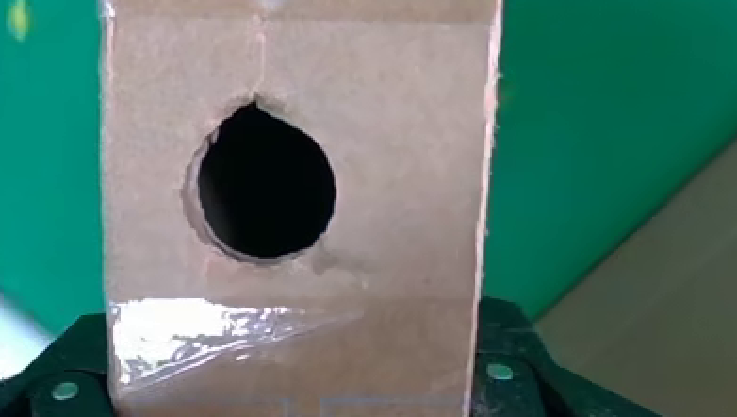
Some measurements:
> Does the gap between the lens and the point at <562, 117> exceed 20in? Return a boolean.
false
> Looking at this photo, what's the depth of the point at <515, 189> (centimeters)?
roughly 35.7cm
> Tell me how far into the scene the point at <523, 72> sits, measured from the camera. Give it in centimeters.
roughly 34.3cm
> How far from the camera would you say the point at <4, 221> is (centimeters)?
roughly 38.5cm
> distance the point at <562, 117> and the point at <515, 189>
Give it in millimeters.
roughly 34mm
